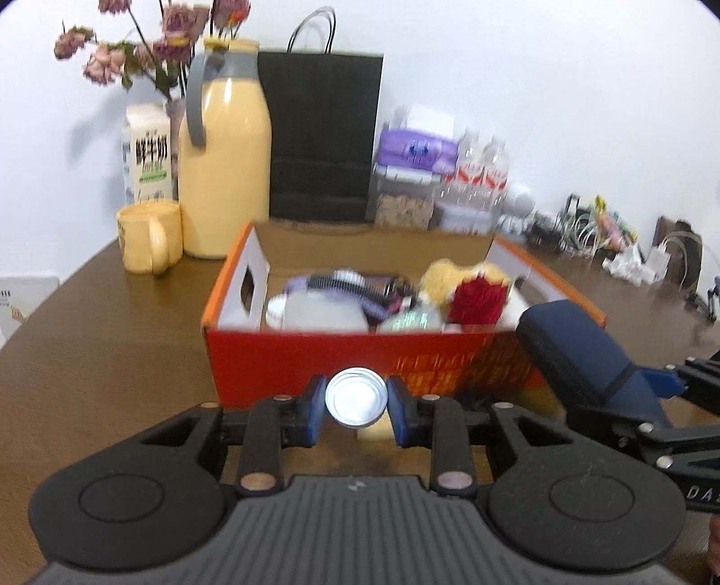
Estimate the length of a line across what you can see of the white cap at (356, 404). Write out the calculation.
Actual span ≈ 2.5 cm
Opposite edges: (356, 368), (356, 429)
Span in the image = 429 - 368 = 61 px
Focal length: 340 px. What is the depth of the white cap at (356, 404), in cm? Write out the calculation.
Distance from the camera = focal length * actual span / span in the image = 340 * 2.5 / 61 = 13.9 cm
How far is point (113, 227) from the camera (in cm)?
62.3
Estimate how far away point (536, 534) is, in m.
0.040
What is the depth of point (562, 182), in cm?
71.7
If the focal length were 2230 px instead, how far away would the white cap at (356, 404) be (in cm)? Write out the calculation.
Distance from the camera = focal length * actual span / span in the image = 2230 * 2.5 / 61 = 91.4 cm
